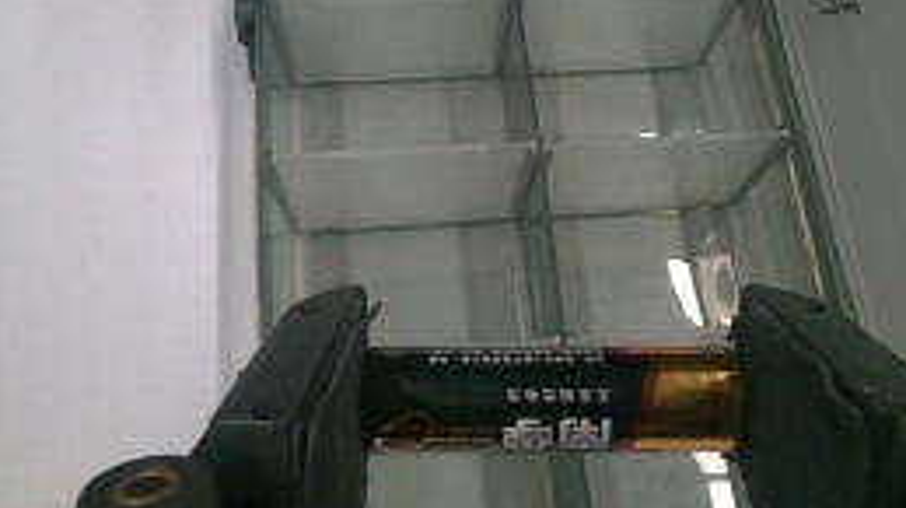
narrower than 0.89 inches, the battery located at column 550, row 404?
yes
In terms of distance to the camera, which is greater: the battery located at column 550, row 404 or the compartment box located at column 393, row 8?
the compartment box
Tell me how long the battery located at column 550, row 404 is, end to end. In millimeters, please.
about 42 millimeters
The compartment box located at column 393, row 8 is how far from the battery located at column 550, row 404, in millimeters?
about 149 millimeters
